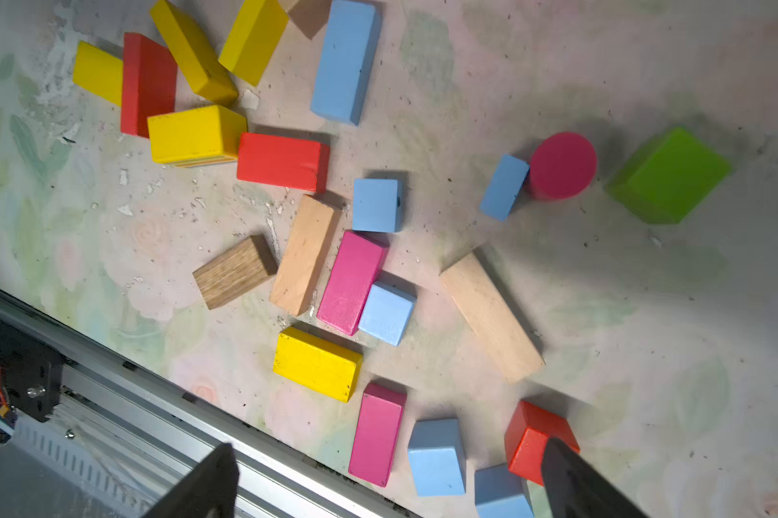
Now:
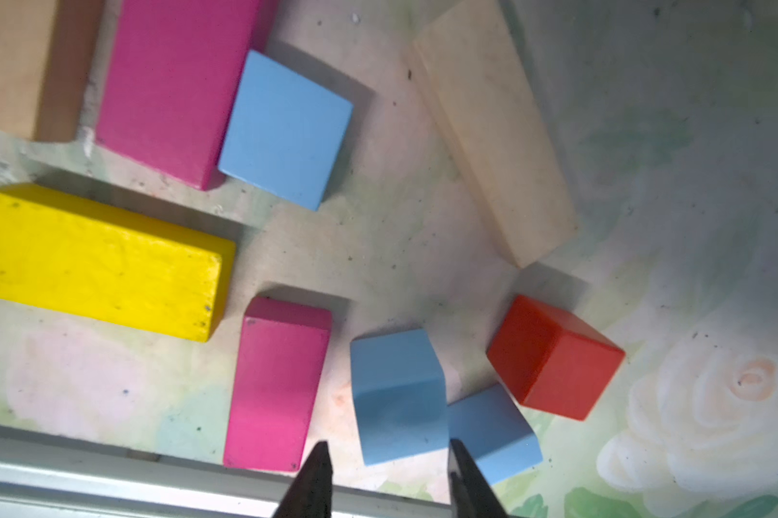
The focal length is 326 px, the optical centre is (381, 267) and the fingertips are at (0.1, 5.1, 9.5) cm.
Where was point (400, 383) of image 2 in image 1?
[438, 449]
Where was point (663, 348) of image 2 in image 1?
[660, 460]
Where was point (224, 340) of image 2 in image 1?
[353, 403]
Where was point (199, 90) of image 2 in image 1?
[353, 298]
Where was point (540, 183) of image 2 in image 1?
[513, 338]
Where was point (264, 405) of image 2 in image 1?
[369, 444]
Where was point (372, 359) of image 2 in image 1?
[425, 432]
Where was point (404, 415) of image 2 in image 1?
[439, 467]
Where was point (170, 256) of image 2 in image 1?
[336, 361]
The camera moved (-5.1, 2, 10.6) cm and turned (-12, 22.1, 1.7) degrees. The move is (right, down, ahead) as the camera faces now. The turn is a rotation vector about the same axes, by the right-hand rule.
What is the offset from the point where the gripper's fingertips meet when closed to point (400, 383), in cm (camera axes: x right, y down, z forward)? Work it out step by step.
Match in image 1: (438, 449)
Lens distortion: small
Without the rotation = (438, 449) rotated by (12, -22.1, -1.7) degrees = (315, 368)
Disparity in x = 315 - 400 = -85 px
Pixels from centre = 315 - 381 = -66 px
Depth = (focal length * move right - pixels from centre * move ahead) / disparity = (326 * (-5.1) - (-66) * 10.6) / (-85) = (-1662.6 - (-699.6)) / (-85) = -963 / (-85) = 11.3 cm
Right of the camera: about 0.6 cm
Down from the camera: about 3.7 cm
From the fingertips = (right, down, depth) - fingertips = (0.6, 3.7, 11.3) - (0.1, 5.1, 9.5) = (0.5, -1.4, 1.8) cm
Between the fingers? no
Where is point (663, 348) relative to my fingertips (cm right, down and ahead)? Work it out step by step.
Match in image 1: (660, 460)
Lens distortion: small
Without the rotation = (660, 460) rotated by (12, -22.1, -1.7) degrees = (480, 345)
Disparity in x = 480 - 663 = -183 px
Pixels from centre = 480 - 381 = 99 px
Depth = (focal length * move right - pixels from centre * move ahead) / disparity = (326 * (-5.1) - 99 * 10.6) / (-183) = (-1662.6 - 1049.4) / (-183) = -2712 / (-183) = 14.8 cm
Right of the camera: about 12.8 cm
Down from the camera: about 3.4 cm
From the fingertips = (right, down, depth) - fingertips = (12.8, 3.4, 14.8) - (0.1, 5.1, 9.5) = (12.7, -1.7, 5.3) cm
Between the fingers? no
